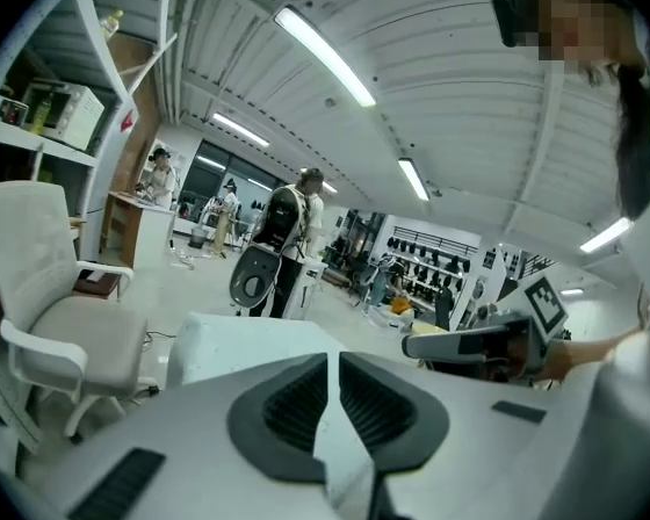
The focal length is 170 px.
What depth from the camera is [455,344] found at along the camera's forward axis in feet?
0.410

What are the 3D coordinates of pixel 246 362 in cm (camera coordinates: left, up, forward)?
(18.3, -23.5, 34.7)

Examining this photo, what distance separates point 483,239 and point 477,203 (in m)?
0.998

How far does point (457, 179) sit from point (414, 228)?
9.312 ft

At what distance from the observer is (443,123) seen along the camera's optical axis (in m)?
1.542

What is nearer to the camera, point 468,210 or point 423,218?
point 468,210

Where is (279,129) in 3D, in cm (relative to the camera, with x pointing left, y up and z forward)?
(90.4, 256.6, 295.4)

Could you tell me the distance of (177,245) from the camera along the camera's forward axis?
2.857 m

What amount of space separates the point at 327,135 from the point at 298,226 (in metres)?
2.635

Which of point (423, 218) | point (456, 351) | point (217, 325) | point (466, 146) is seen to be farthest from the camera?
point (423, 218)

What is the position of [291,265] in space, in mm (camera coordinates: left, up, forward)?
(246, -38, 1287)

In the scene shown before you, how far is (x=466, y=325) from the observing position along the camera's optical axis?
429.9 cm

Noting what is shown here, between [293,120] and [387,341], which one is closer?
[387,341]

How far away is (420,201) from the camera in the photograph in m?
3.751

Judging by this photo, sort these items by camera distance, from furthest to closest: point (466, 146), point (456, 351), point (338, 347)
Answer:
point (466, 146) > point (338, 347) > point (456, 351)

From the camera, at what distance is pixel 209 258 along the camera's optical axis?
2995mm

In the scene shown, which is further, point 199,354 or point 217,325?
point 217,325

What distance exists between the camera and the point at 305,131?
9.581ft

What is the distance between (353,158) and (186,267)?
359.6 centimetres

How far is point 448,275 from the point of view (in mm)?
3114

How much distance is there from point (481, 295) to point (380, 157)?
199.22 inches

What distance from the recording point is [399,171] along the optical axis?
9.987 ft

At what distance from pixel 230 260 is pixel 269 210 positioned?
270.3cm
